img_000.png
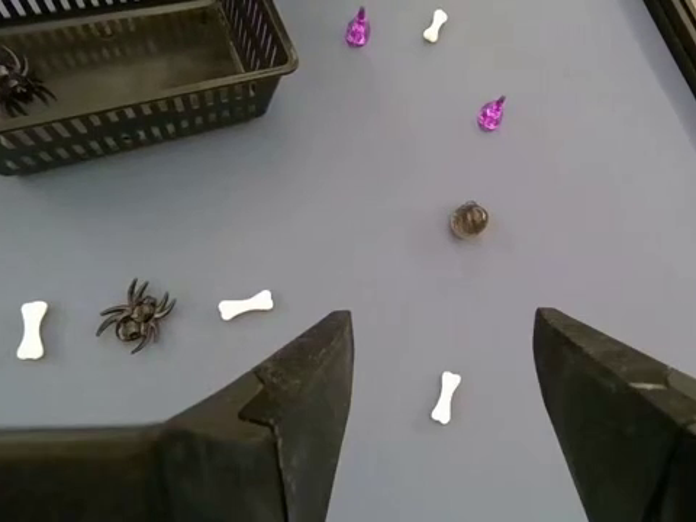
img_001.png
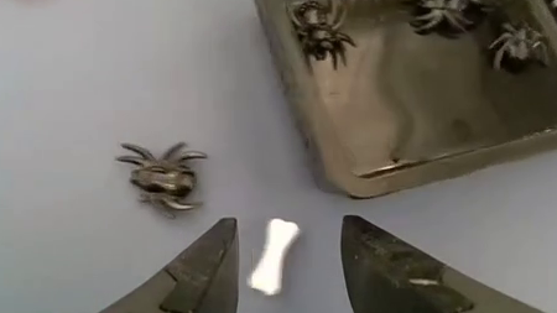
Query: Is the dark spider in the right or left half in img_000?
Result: left
